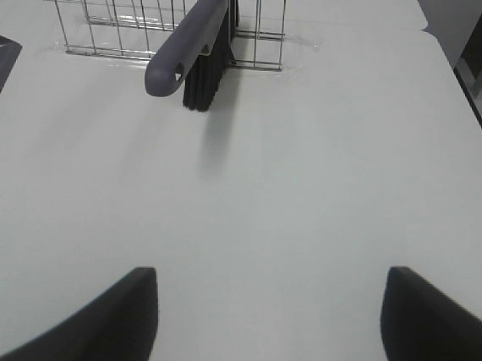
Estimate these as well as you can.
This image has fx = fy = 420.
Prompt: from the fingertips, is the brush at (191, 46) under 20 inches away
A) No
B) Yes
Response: B

